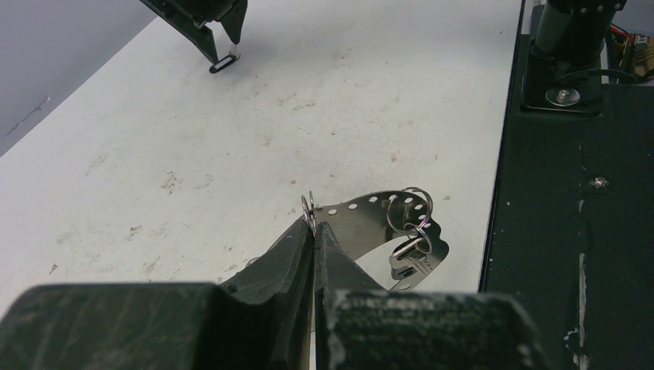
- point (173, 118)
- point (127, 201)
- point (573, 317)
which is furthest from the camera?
point (173, 118)

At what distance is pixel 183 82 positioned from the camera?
1.746ft

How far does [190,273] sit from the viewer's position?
32.2 centimetres

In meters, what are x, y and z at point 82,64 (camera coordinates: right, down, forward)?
(-0.472, -0.243, 0.642)

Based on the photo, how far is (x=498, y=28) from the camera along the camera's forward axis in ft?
1.440

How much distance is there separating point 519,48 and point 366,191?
0.901ft

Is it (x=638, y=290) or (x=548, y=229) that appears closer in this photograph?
(x=638, y=290)

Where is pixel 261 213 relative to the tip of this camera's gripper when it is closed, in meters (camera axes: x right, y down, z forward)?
(-0.061, 0.009, 0.196)

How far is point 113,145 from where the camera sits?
0.475 m

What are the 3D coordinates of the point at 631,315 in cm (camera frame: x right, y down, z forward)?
(20.8, 8.6, 22.4)

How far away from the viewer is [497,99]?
36.6cm

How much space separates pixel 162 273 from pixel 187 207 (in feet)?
0.252

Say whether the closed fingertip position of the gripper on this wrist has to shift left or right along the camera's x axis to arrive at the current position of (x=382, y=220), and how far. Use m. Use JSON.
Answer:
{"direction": "right", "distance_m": 0.032}

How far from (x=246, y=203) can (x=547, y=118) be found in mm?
323

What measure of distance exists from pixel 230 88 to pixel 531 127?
1.292ft

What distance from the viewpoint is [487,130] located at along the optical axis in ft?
1.126

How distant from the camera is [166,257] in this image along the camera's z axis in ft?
1.111

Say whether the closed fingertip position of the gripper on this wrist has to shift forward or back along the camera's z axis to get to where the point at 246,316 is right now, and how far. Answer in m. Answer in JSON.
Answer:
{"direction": "back", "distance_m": 0.106}

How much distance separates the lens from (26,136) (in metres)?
0.542

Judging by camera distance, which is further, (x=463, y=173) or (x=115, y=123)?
(x=115, y=123)

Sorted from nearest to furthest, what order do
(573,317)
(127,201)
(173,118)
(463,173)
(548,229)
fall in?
(573,317)
(548,229)
(463,173)
(127,201)
(173,118)

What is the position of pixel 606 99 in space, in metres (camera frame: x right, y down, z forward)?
(0.282, -0.090, 0.330)

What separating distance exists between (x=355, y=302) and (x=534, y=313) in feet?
0.874

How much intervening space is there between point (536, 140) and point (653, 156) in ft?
0.290

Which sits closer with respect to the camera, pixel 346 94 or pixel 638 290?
pixel 638 290

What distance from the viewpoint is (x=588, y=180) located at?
0.286m

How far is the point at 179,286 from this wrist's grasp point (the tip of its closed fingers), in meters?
0.116
